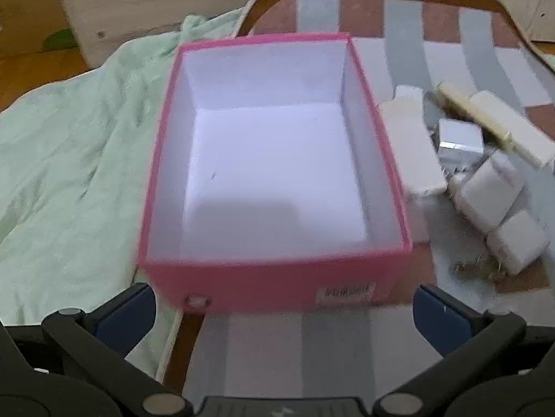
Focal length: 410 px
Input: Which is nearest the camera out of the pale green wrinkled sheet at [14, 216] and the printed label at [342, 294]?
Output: the printed label
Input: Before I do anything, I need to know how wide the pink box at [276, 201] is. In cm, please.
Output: 21.1 centimeters
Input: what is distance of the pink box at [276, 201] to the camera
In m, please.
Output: 0.437 meters
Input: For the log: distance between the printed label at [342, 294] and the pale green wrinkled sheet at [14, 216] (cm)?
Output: 40.9 centimeters
